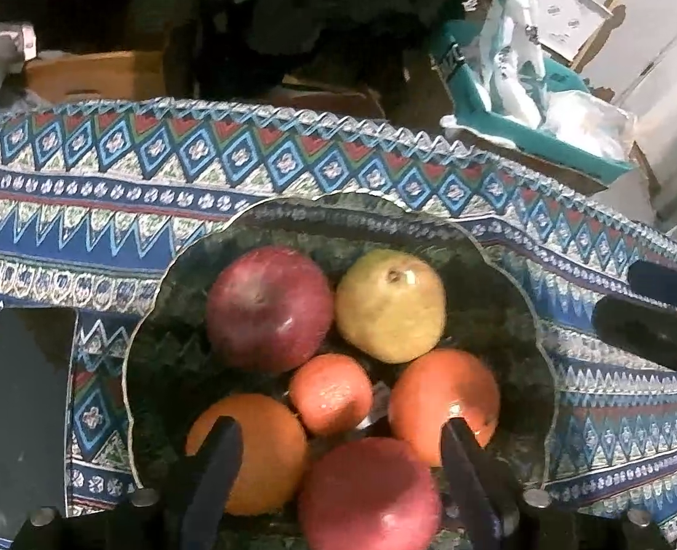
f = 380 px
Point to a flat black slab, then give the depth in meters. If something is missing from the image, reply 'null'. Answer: (24, 421), 0.163 metres
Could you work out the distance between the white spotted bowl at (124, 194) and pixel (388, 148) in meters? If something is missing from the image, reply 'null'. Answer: null
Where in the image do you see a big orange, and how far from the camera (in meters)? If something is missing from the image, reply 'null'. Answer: (443, 399), 0.181 metres
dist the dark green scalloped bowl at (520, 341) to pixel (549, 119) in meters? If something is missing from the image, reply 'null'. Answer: 0.471 metres
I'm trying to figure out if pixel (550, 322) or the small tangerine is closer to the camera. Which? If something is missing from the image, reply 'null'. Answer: the small tangerine
